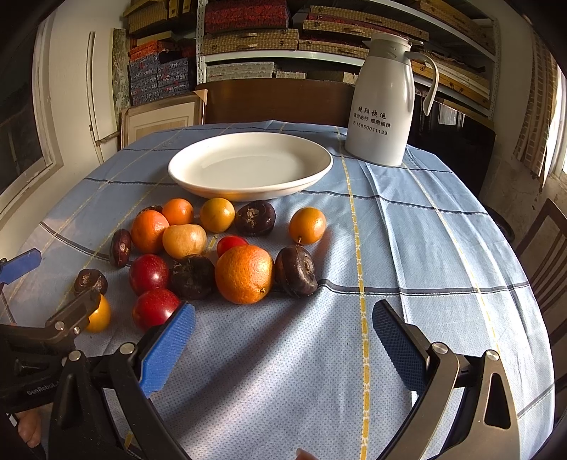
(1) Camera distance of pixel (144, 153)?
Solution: 43.8 cm
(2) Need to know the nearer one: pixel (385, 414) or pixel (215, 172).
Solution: Pixel (385, 414)
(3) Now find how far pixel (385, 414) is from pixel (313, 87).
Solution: 127.7 cm
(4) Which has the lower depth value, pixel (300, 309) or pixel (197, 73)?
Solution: Pixel (300, 309)
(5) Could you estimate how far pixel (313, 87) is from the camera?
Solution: 95.6 cm
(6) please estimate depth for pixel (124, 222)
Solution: 24.1 cm
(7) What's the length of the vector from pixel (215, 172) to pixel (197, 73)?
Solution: 113.7 cm
